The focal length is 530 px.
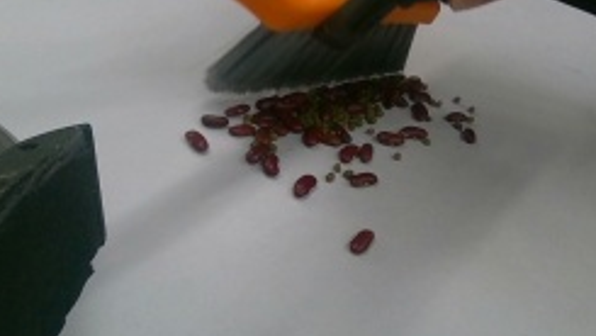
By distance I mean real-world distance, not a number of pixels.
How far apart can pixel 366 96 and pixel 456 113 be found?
0.061 meters

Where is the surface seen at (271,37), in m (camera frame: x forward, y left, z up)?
(0.289, 0.015, 0.072)

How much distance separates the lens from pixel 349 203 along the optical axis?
0.264 metres

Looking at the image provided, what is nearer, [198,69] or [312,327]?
[312,327]

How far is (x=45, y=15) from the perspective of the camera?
347 mm

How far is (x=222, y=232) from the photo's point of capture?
23.5 centimetres

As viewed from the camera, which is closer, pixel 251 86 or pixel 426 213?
pixel 426 213

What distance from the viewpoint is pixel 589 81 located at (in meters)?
0.423

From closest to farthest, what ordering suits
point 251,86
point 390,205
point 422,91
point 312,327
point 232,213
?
point 312,327 → point 232,213 → point 390,205 → point 251,86 → point 422,91

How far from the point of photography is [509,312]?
231 millimetres

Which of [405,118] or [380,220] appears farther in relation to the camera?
[405,118]

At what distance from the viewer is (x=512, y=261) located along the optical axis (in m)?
0.253

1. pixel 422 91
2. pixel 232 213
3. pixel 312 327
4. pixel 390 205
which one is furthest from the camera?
pixel 422 91

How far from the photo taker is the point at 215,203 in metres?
0.247

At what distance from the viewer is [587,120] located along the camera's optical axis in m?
0.373

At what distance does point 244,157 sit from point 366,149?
0.069 m

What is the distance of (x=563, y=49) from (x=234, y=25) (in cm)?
29.5

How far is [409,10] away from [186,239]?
0.171 metres

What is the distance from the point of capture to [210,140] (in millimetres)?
281

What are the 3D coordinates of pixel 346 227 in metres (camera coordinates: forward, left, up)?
(0.251, -0.023, -0.028)

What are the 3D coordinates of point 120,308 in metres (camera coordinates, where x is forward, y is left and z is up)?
(0.199, 0.066, -0.051)

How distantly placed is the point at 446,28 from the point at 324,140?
222 millimetres

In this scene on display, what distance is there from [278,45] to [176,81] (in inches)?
2.69
